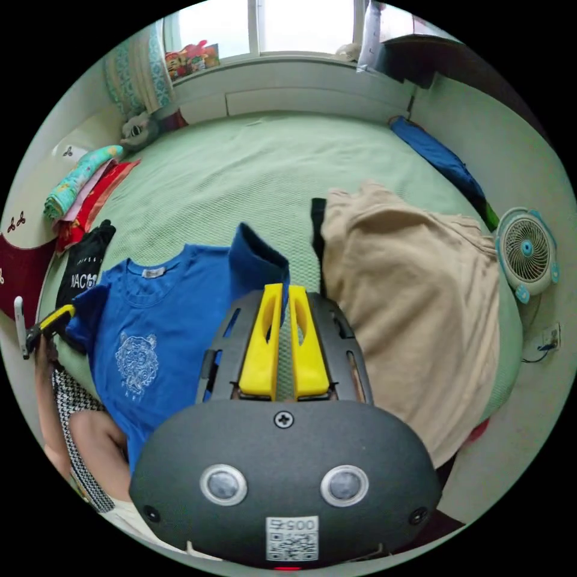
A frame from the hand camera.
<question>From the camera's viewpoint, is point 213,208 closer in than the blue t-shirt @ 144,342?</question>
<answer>nope</answer>
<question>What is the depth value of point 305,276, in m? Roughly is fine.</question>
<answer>The depth is 0.28 m.</answer>
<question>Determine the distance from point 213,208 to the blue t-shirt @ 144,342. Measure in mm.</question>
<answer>About 333 mm apart.</answer>
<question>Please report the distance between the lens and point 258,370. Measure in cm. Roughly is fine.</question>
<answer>Close to 7 cm.</answer>
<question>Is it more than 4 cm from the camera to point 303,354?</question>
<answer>yep</answer>
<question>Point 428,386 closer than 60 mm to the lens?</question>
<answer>nope</answer>
